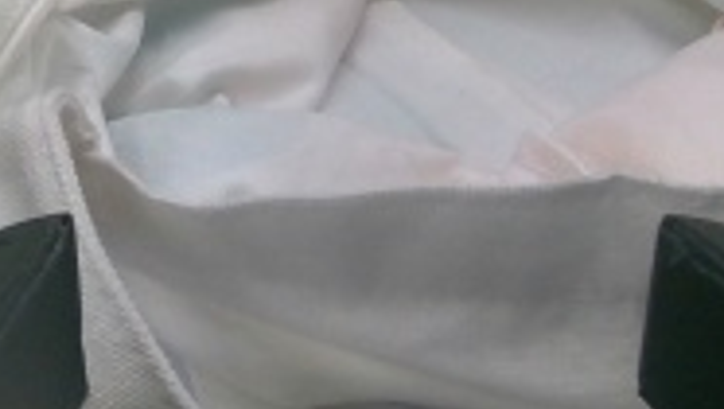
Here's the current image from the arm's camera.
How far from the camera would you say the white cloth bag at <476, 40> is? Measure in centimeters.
31

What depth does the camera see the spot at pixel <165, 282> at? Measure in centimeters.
16

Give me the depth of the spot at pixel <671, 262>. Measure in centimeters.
10

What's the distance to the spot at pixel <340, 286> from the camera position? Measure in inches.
6

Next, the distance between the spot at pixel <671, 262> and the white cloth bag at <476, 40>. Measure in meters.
0.22

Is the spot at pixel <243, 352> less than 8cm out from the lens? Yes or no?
no

